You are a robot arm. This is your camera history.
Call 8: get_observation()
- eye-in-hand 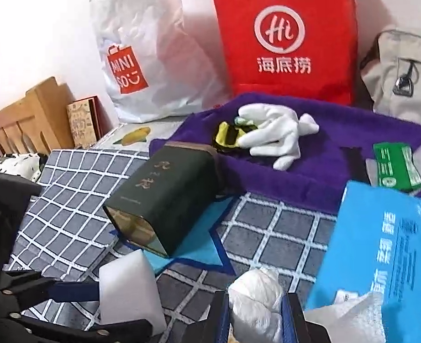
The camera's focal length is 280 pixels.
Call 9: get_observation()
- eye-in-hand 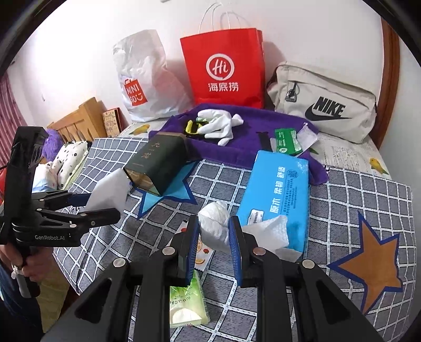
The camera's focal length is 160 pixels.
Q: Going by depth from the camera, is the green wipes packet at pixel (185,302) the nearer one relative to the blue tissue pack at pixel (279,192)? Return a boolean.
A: true
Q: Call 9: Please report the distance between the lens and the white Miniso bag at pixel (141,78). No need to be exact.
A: 387 mm
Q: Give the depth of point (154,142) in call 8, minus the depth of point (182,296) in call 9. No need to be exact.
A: 231 mm
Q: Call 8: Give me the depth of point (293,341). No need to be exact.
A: 75 mm
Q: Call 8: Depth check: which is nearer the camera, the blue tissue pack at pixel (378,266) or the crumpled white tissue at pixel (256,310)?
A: the crumpled white tissue
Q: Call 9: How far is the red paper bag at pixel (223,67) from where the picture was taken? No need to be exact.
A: 384 mm
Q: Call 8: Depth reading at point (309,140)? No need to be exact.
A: 393 mm
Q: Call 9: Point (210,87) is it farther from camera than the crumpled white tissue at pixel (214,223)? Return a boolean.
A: true
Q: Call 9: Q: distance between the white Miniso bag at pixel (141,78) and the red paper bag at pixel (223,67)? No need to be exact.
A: 245 mm
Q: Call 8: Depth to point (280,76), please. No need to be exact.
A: 467 mm
